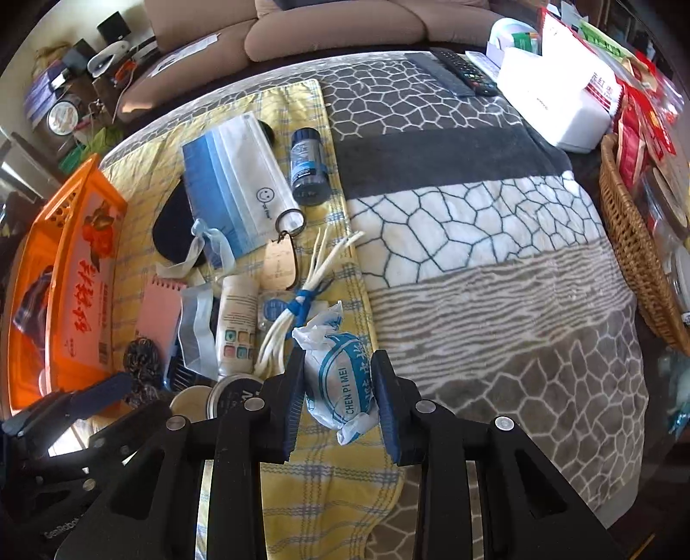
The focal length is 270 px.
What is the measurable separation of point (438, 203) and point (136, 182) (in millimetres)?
439

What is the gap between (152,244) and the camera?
10.16 inches

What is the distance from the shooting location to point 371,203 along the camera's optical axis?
24.1 centimetres

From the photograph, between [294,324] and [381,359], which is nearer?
[381,359]

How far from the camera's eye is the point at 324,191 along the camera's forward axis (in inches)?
9.10

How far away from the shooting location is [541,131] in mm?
244

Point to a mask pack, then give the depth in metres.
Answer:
[237, 185], 0.236 metres

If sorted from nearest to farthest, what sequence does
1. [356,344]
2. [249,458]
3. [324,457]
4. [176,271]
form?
[249,458], [356,344], [324,457], [176,271]

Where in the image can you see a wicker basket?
[634, 241]

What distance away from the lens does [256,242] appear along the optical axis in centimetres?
23.1

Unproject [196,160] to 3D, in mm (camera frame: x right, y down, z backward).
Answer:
(-158, -140, -241)

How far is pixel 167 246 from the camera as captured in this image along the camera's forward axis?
24.8 cm

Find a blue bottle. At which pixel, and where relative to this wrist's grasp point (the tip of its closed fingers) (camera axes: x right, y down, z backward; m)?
(307, 168), offset (-0.029, -0.142, -0.091)

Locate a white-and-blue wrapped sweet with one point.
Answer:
(341,379)

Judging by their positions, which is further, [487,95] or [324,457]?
[487,95]

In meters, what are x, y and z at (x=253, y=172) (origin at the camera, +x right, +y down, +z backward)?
(-0.086, -0.115, -0.241)

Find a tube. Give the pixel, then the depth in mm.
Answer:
(235, 327), 186 mm

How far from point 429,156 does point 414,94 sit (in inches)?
5.55

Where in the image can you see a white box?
(556,103)

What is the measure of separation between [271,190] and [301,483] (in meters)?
0.244

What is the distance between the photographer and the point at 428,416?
0.075m

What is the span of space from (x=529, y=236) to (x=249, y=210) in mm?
274

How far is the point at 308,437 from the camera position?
0.565 feet
